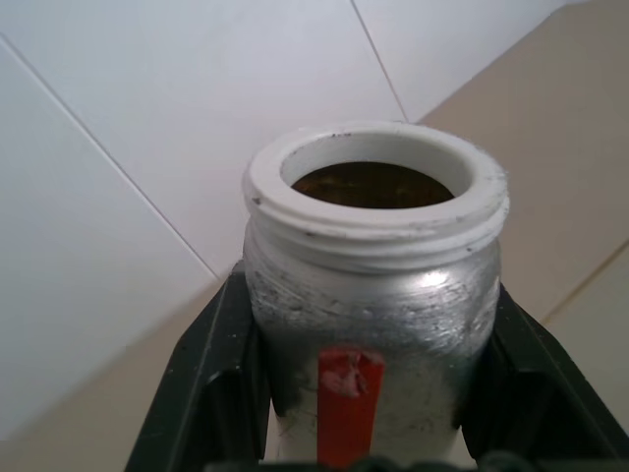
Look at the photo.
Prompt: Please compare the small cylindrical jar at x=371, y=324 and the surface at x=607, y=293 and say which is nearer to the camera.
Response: small cylindrical jar at x=371, y=324

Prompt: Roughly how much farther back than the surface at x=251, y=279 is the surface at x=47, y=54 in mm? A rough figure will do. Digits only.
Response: 392

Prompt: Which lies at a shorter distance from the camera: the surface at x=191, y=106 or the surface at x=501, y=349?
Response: surface at x=501, y=349

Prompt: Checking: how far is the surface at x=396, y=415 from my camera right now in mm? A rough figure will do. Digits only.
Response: 64

